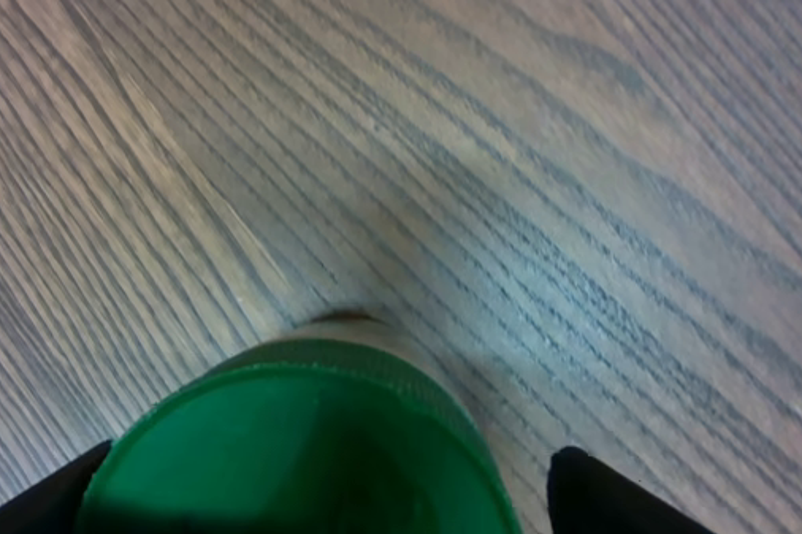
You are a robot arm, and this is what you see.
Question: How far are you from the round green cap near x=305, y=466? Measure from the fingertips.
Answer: 1.1 in

